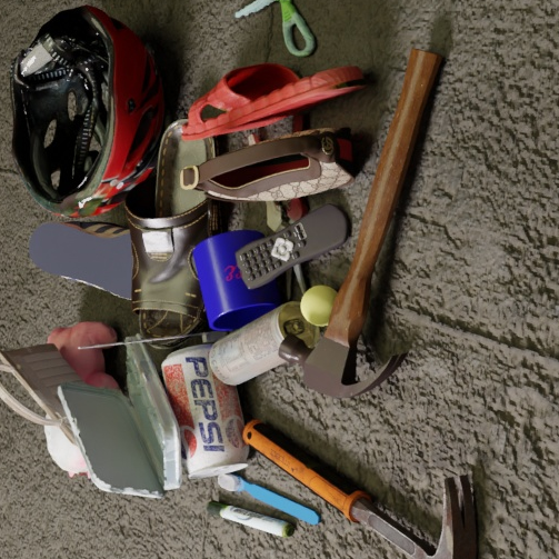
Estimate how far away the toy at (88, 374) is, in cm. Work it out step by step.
Edge pixels: (83, 321), (79, 475)
True span across the view ≈ 20.9 cm
Apparent span = √((83 − 79)² + (475 − 321)²) = 154 px
Focal length ≈ 1020 px
Depth = focal length × true span ÷ apparent span = 1020 × 20.9 ÷ 154 = 138.4 cm
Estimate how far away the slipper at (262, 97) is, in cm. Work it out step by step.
Edge pixels: (188, 112), (362, 75)
True span across the view ≈ 18.1 cm
Apparent span = √((362 − 188)² + (112 − 75)²) = 178 px
Depth = focal length × true span ÷ apparent span = 1020 × 18.1 ÷ 178 = 103.7 cm
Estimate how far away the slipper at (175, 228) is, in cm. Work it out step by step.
Edge pixels: (174, 122), (172, 335)
True span across the view ≈ 24.3 cm
Apparent span = √((174 − 172)² + (335 − 122)²) = 213 px
Depth = focal length × true span ÷ apparent span = 1020 × 24.3 ÷ 213 = 116.4 cm
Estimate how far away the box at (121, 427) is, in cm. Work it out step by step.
Edge pixels: (127, 339), (180, 486)
True span across the view ≈ 17.7 cm
Apparent span = √((180 − 127)² + (486 − 339)²) = 156 px
Depth = focal length × true span ÷ apparent span = 1020 × 17.7 ÷ 156 = 115.7 cm
